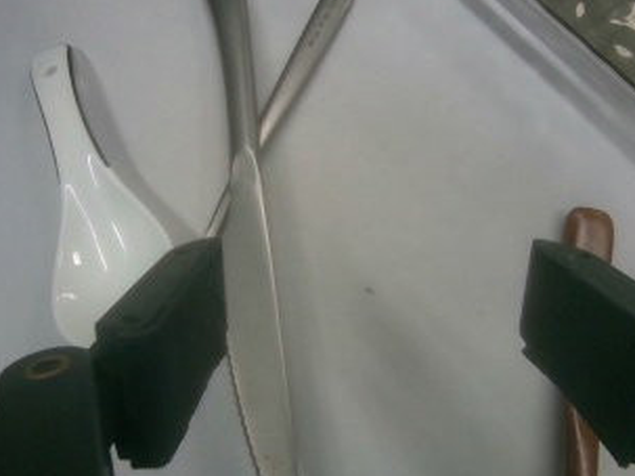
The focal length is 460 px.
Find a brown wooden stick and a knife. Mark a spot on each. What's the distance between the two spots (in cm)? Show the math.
Brown wooden stick: at (587, 235), depth ≈ 16.0 cm
Knife: at (250, 296), depth ≈ 14.9 cm
Gap across the image ≈ 11.8 cm
Depth gap = 16.0 − 14.9 = 1.1 cm
Total distance = √(gap across the image² + depth gap²) = √(11.8² + 1.1²) = 11.9 cm
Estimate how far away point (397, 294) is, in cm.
16.2
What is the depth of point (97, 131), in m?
0.181
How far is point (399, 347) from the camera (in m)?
0.157
